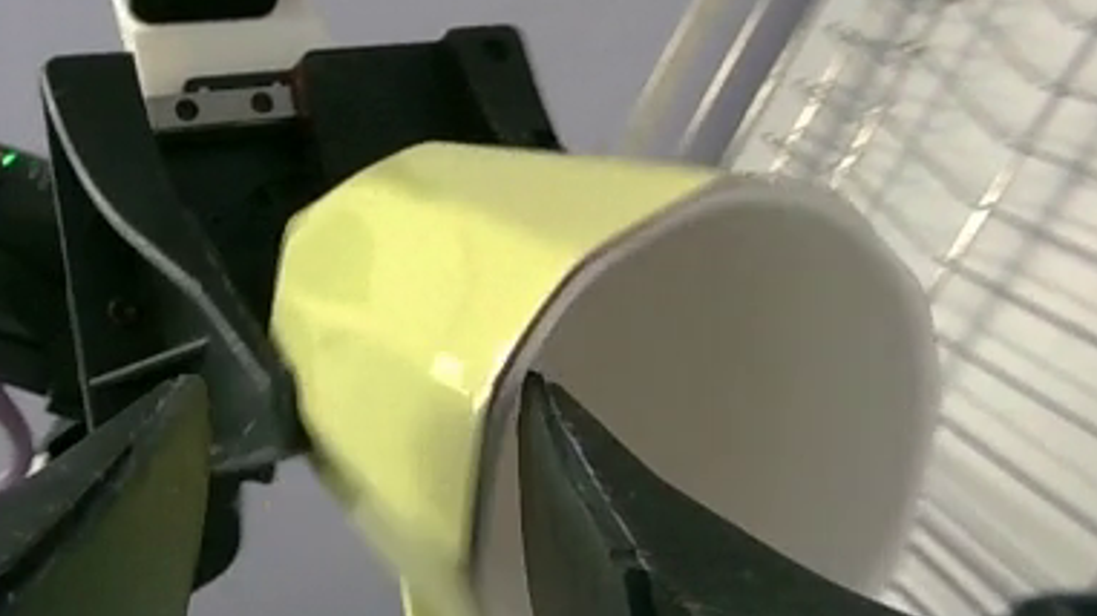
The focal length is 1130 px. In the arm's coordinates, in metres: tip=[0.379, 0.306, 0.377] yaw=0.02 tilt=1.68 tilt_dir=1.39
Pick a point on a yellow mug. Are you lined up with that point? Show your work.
Yellow mug: at (727, 315)
Spot straight below the gripper: (399, 420)
Error right in the image ~ 0.023 m
Error up in the image ~ 0.024 m
Image right, in the arm's axes = (cos(yaw), sin(yaw)) = (cos(0.02), sin(0.02)) = (1.000, 0.020)
Image up, in the arm's axes = (-sin(yaw), cos(yaw)) = (-0.020, 1.000)
Move = error right * image right + error up * image up = 0.023 * (1.000, 0.020) + 0.024 * (-0.020, 1.000) = (0.023, 0.024) m
New position = tip + move = (0.379, 0.306) + (0.023, 0.024) = (0.402, 0.330) m
Length of the move = sqrt(0.023**2 + 0.024**2) = 0.033 m
Lined up (within 0.02 m)? 0.033 >= 0.02, so no
